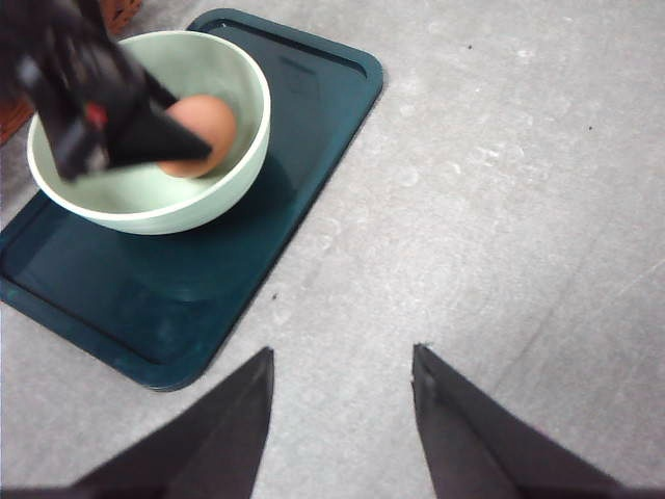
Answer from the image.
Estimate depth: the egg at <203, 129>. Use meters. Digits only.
0.273
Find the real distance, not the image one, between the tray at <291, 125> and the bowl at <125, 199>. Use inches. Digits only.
4.7
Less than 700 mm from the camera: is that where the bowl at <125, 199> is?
Yes
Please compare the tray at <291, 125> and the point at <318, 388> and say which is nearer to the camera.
point at <318, 388>
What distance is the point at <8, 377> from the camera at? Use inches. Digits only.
10.3
